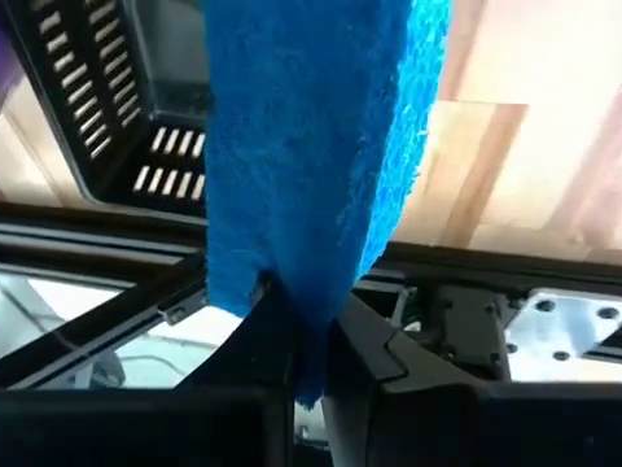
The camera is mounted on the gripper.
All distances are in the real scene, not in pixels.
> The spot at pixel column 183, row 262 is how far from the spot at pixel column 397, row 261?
12.3 centimeters.
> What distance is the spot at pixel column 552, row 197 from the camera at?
21.2 centimeters.
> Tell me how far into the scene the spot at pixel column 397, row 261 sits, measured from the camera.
24.2 centimeters.
